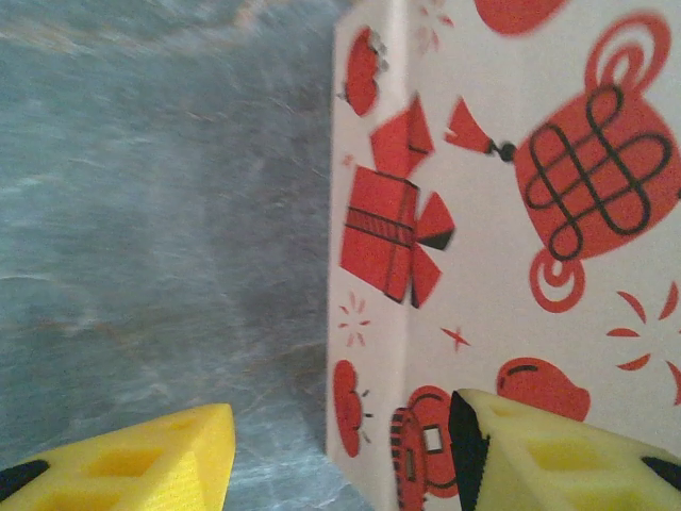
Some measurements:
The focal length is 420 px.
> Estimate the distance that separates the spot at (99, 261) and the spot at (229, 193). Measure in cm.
Around 5.6 cm.
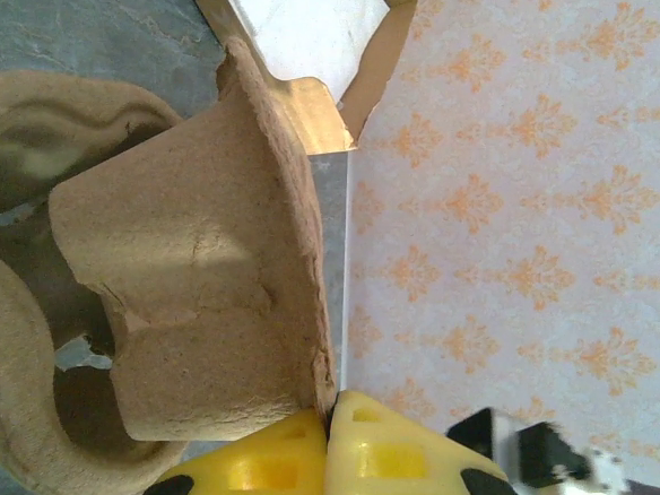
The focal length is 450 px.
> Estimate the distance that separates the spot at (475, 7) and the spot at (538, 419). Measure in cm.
Around 41.3 cm.
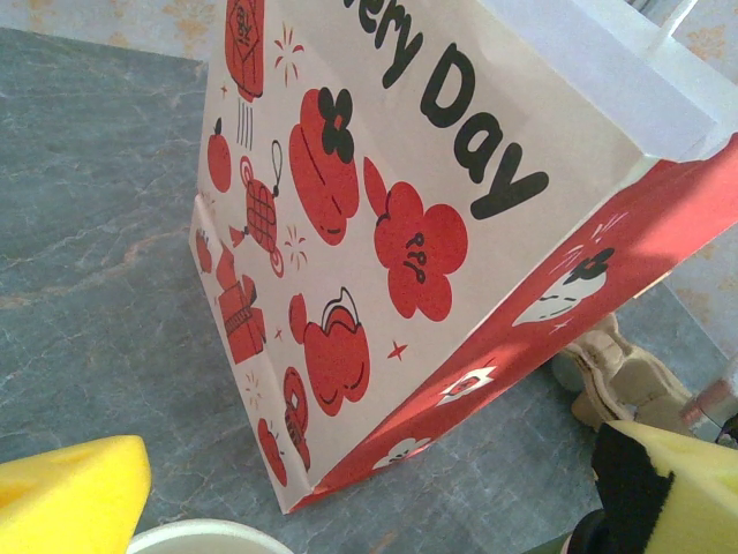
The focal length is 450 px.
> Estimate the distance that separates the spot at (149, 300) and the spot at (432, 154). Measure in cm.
Around 26.1 cm.
